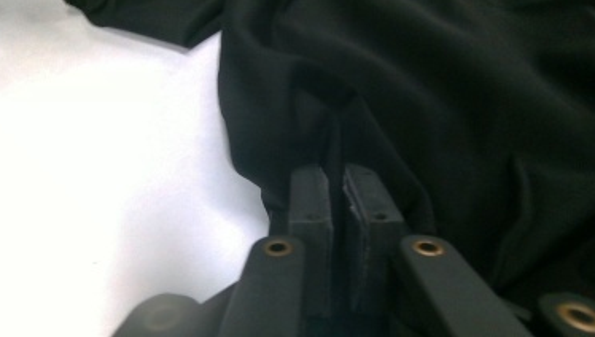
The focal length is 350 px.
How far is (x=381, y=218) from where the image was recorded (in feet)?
0.253

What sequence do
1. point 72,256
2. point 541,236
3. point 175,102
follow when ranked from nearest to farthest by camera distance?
point 541,236
point 72,256
point 175,102

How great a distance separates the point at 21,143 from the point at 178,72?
0.069 m

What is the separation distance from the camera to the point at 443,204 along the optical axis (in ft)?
0.336

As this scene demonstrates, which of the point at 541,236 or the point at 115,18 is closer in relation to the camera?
the point at 541,236

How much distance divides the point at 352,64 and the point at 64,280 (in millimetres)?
127

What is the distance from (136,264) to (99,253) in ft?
0.048

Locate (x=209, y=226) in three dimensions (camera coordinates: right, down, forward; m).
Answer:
(-0.031, 0.020, 0.122)

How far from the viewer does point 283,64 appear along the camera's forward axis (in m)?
0.120

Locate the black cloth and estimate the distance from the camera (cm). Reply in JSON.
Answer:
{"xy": [479, 100], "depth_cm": 12.0}

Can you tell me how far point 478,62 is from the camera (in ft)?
0.408

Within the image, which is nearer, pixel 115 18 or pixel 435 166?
pixel 435 166

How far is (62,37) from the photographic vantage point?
0.168 m

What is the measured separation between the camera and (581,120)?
113mm

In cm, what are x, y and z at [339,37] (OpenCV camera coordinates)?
(1.7, -5.4, 14.3)

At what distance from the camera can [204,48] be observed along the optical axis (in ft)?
0.530

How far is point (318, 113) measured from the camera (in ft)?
0.368

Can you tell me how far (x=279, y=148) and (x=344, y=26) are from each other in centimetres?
7.6
